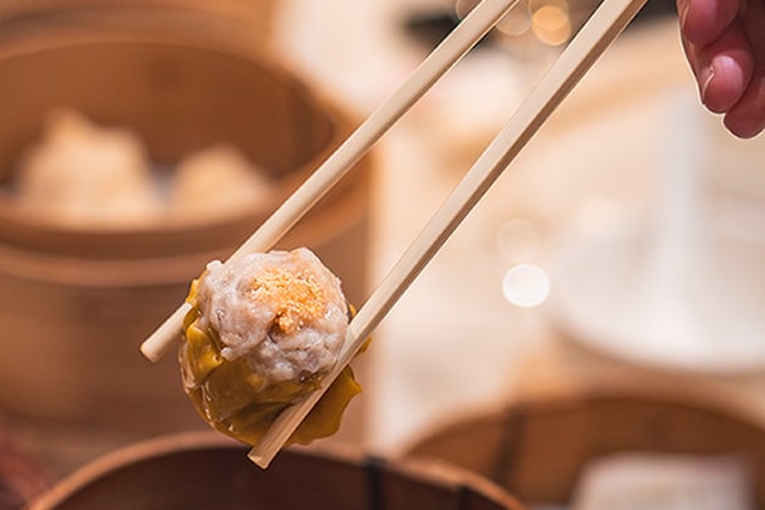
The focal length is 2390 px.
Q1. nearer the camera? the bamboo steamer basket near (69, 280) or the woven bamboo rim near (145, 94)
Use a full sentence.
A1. Looking at the bamboo steamer basket near (69, 280) and the woven bamboo rim near (145, 94), what sits nearer the lens is the bamboo steamer basket.

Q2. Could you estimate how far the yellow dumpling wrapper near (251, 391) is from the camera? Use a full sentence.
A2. The range from the camera to the yellow dumpling wrapper near (251, 391) is 19.2 inches.

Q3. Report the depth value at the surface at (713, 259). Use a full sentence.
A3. The estimated depth of the surface at (713, 259) from the camera is 34.4 inches.

